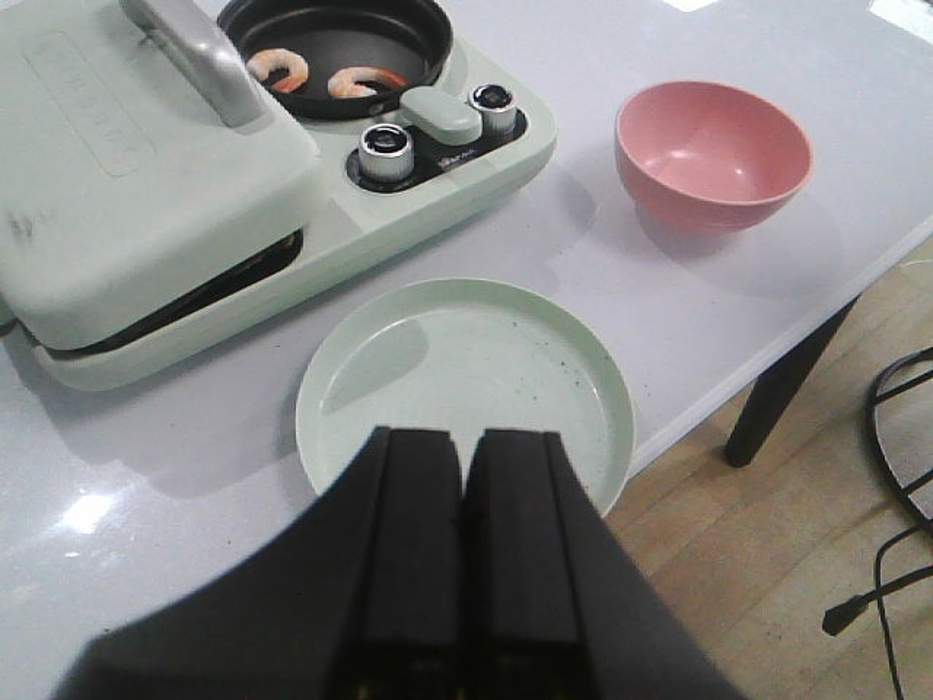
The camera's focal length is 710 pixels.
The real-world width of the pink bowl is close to 13.3cm.
